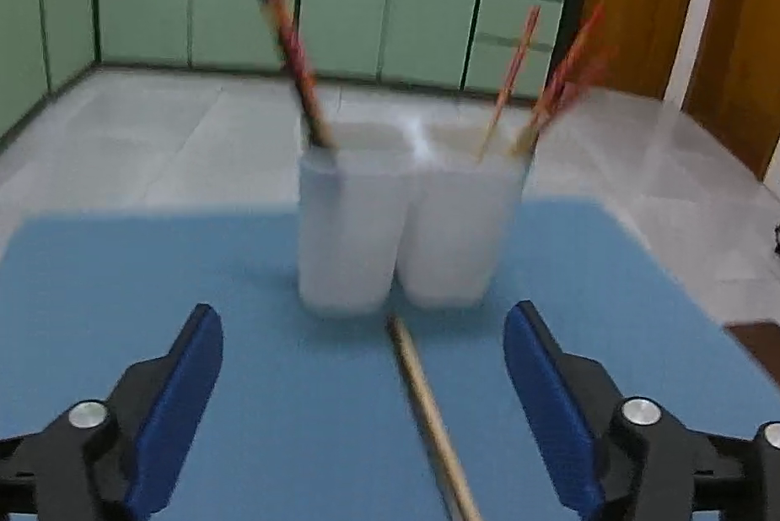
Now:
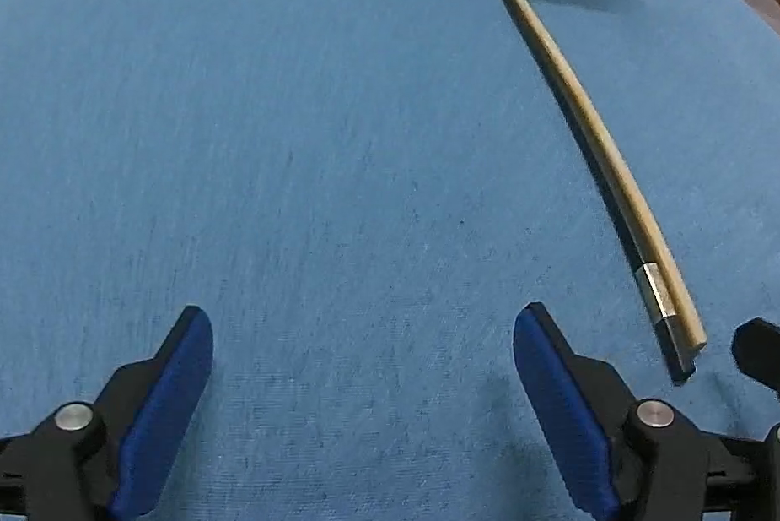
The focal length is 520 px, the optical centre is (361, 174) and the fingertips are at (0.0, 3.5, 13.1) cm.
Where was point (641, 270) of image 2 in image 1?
out of view
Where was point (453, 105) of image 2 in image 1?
[345, 484]
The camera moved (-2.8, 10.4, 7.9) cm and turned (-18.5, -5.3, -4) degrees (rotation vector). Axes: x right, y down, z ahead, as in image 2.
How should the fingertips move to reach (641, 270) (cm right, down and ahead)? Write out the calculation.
In image 1: out of view, so can't triangulate
Depth ≈ 15.0 cm
Right of the camera ≈ 9.1 cm
Down from the camera ≈ 3.1 cm
From the fingertips = (right, down, depth) − fingertips = (9.1, 3.1, 15.0) − (0.0, 3.5, 13.1) = (9.1, -0.4, 1.9) cm
Is that point where the fingertips would close? no
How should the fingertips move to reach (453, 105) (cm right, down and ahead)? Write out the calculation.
In image 1: (345, 484)
Lens distortion: too large to triangulate
Depth ≈ 19.6 cm
Right of the camera = (x − centre x) × depth ÷ focal length = (453 − 361) × 19.6 ÷ 520 = 3.5 cm
Down from the camera = (y − centre y) × depth ÷ focal length = (105 − 174) × 19.6 ÷ 520 = -2.6 cm
From the fingertips = (right, down, depth) − fingertips = (3.5, -2.6, 19.6) − (0.0, 3.5, 13.1) = (3.5, -6.1, 6.5) cm
Is that point where the fingertips would close? no
